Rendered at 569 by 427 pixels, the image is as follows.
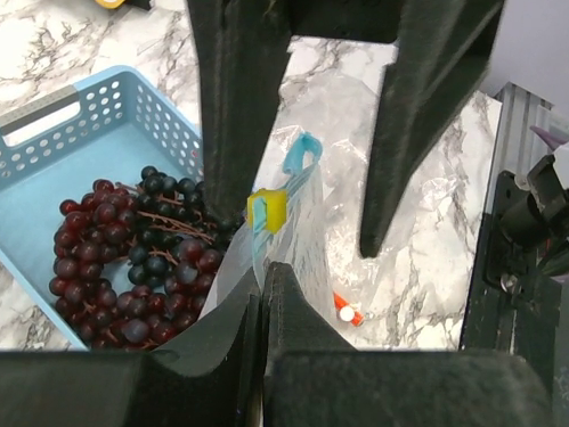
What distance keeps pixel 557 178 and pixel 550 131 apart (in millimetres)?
305

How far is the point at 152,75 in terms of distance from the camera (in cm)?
58.2

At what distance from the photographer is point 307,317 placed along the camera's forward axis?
0.313ft

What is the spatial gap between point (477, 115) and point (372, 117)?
19.9 centimetres

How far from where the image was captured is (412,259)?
21.89 inches

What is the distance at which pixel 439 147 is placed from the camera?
0.66 metres

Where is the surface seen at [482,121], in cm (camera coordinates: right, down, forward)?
(32.2, -15.0, 72.0)

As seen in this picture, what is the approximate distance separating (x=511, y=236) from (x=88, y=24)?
63.1 centimetres

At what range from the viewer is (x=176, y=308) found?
1.290ft

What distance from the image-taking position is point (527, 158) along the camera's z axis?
0.70 meters

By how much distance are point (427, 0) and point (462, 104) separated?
1.86 inches

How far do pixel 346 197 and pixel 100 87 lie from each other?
1.017ft

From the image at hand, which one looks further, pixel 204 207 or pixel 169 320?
pixel 204 207

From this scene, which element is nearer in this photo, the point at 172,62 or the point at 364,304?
the point at 364,304

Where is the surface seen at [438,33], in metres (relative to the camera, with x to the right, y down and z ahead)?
(0.033, -0.039, 0.095)

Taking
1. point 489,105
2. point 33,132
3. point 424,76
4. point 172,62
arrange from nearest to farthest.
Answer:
point 424,76, point 33,132, point 172,62, point 489,105

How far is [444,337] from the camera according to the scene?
51.5 cm

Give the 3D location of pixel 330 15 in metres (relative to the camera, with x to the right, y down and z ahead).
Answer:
(0.015, -0.067, 0.152)

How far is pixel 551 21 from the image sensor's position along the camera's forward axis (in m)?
0.67

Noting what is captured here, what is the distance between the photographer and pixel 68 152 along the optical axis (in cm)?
49.1

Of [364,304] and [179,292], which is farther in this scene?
[364,304]

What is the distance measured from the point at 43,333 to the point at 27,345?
0.02 meters

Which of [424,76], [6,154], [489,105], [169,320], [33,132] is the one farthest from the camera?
[489,105]
